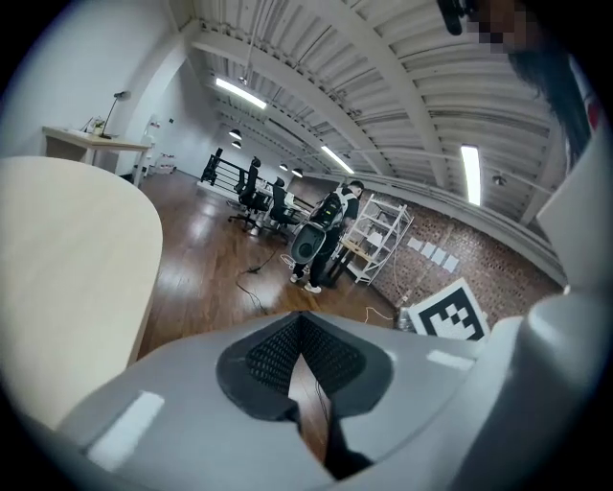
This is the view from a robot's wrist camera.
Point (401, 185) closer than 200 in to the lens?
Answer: Yes
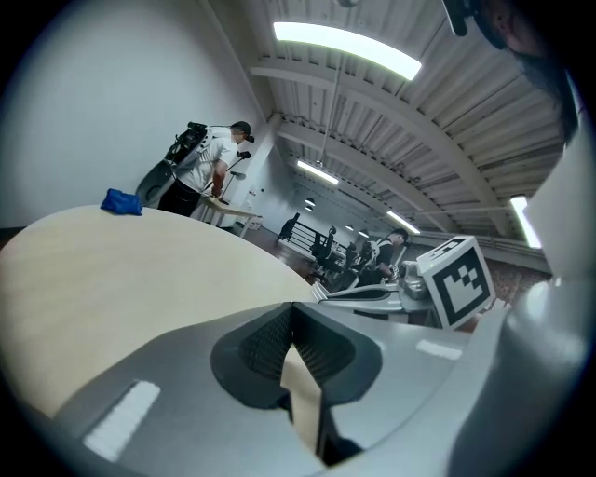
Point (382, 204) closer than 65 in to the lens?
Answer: No
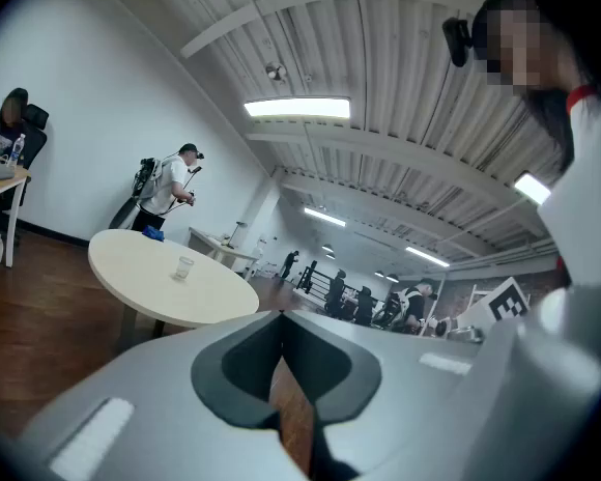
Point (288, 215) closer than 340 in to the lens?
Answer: Yes
